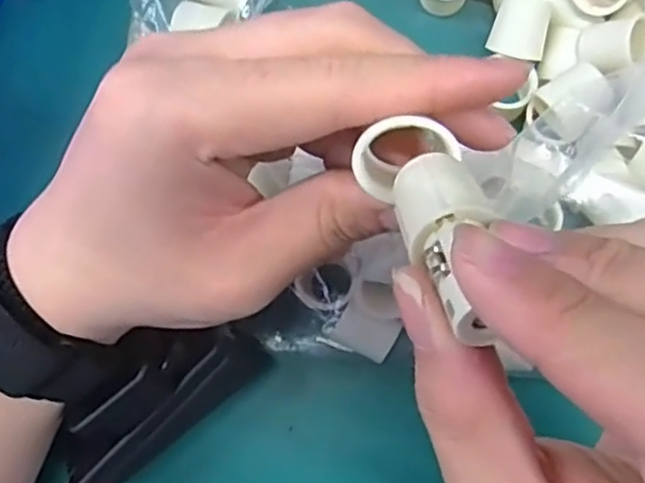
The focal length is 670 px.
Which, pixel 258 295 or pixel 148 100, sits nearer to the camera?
pixel 148 100

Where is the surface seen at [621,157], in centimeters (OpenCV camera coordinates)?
(11.5, -3.2, 25.3)

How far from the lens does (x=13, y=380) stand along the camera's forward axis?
7.84 inches

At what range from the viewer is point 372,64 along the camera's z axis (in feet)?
0.498

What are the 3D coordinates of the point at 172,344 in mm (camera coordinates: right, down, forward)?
(-49, 33, 224)

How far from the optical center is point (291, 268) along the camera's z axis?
0.179 m

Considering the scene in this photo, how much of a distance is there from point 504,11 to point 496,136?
0.117 m

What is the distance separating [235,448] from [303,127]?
0.520 feet

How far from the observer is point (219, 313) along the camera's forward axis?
0.609 ft

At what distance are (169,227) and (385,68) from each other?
0.065 meters

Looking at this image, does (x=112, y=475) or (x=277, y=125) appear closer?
(x=277, y=125)

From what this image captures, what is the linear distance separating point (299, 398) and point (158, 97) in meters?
0.155

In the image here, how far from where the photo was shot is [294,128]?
15.7 centimetres

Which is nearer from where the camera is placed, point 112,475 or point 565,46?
point 112,475

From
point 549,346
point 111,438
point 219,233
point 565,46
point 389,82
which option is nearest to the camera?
point 549,346

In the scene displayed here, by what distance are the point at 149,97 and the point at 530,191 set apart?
0.346 feet

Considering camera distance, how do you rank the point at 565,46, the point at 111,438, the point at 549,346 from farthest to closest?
the point at 565,46, the point at 111,438, the point at 549,346

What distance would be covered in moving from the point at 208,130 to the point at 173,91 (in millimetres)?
11

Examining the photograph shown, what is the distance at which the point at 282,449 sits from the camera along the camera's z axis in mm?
269

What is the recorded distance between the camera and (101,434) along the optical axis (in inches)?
8.81

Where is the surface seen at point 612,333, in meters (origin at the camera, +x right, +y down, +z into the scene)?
(0.045, 0.014, 0.102)

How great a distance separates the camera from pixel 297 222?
0.576 ft

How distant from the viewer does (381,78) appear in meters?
0.152
